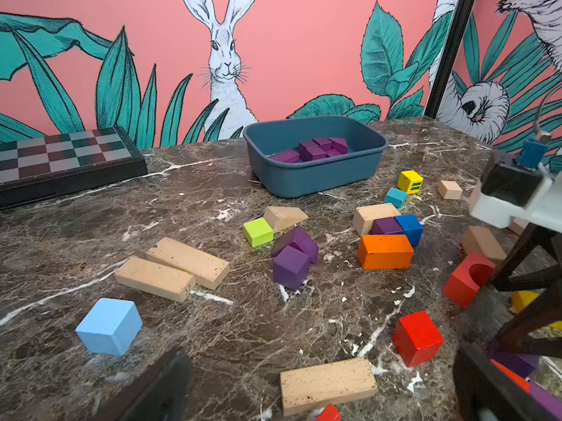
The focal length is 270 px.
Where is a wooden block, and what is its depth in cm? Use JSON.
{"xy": [339, 382], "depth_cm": 21.3}
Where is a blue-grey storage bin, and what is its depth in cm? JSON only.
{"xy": [298, 179], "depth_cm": 40.8}
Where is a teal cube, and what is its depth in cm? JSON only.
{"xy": [395, 196], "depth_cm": 44.0}
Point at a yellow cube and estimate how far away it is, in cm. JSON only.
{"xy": [411, 179], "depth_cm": 46.1}
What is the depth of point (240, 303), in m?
0.275
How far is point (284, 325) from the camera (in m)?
0.261
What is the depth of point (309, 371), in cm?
21.7
